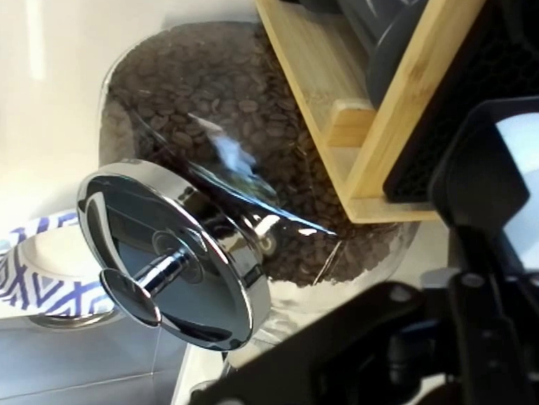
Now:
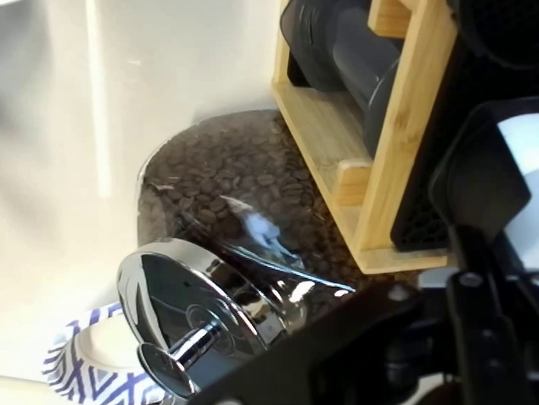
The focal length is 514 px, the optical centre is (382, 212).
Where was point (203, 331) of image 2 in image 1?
[171, 259]
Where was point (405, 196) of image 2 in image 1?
[405, 150]
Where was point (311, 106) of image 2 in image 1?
[299, 26]
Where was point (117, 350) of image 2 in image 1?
[64, 258]
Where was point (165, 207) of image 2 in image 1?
[134, 124]
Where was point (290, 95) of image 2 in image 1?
[276, 10]
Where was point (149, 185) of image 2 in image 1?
[115, 96]
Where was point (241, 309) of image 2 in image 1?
[216, 241]
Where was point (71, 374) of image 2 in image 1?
[13, 280]
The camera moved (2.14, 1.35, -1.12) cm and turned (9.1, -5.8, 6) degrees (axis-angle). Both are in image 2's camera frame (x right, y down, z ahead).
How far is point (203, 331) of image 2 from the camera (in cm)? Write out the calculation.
Match in image 1: (171, 259)
Lens distortion: small
Without the rotation = (171, 259) rotated by (-9.1, 5.8, -6) degrees = (234, 359)
Disparity in x = 234 − 203 = 31 px
Pixels from centre = 234 − 382 = -148 px
Depth = (focal length × move right − pixels from centre × move ahead) ÷ disparity = (514 × 2.14 − (-148) × (-1.12)) ÷ 31 = (1099.96 − 165.76) ÷ 31 = 934.2 ÷ 31 = 30.1 cm
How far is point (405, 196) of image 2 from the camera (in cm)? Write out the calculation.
Match in image 1: (405, 150)
Lens distortion: small
Without the rotation = (405, 150) rotated by (-9.1, 5.8, -6) degrees = (455, 227)
Disparity in x = 455 − 405 = 50 px
Pixels from centre = 455 − 382 = 73 px
Depth = (focal length × move right − pixels from centre × move ahead) ÷ disparity = (514 × 2.14 − 73 × (-1.12)) ÷ 50 = (1099.96 − (-81.76)) ÷ 50 = 1181.72 ÷ 50 = 23.6 cm
